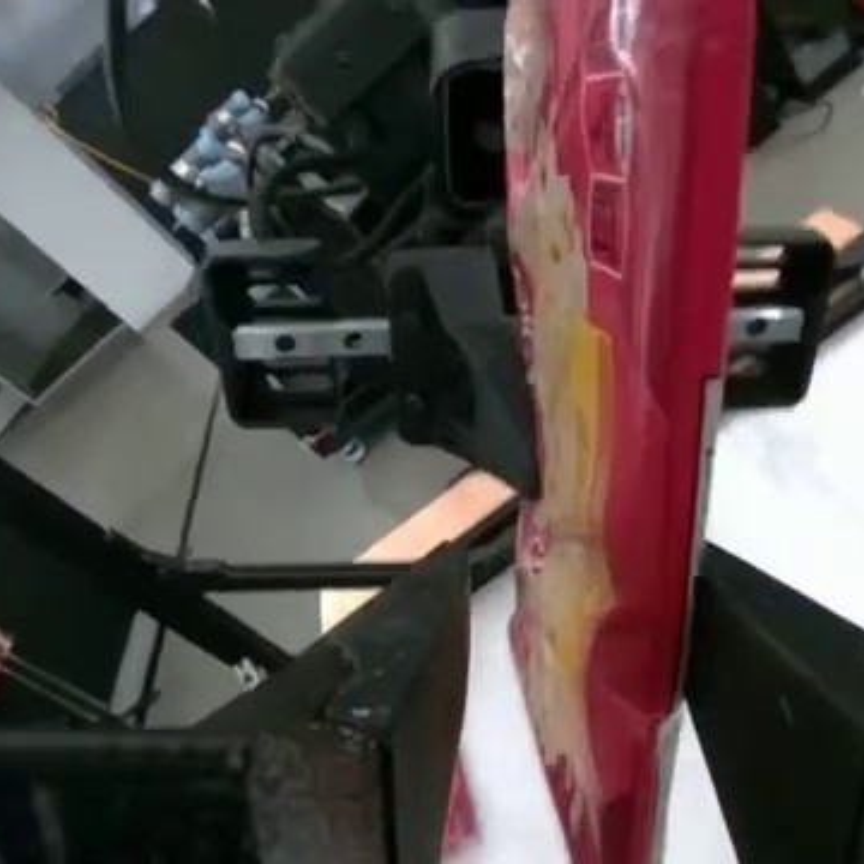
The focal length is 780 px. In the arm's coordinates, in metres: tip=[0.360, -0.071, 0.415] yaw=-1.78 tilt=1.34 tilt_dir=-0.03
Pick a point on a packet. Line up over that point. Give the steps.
Packet: pixel (620, 361)
Going straight down, the gripper lands at: (571, 575)
Gap right in the image: about 0.023 m
Gap up in the image: about 0.002 m
Image right, in the arm's axes = (cos(yaw), sin(yaw)) = (cos(-1.78), sin(-1.78)) = (-0.208, -0.978)
Image up, in the arm's axes = (-sin(yaw), cos(yaw)) = (0.978, -0.208)
Move = gap right * image right + gap up * image up = 0.023 * (-0.208, -0.978) + 0.002 * (0.978, -0.208) = (-0.003, -0.023) m
Goal = tip + move = (0.360, -0.071) + (-0.003, -0.023) = (0.357, -0.094) m
Length of the move = sqrt((-0.003)^2 + (-0.023)^2) = 0.023 m
Lined up already (within 0.02 m)? 0.023 >= 0.02, so no
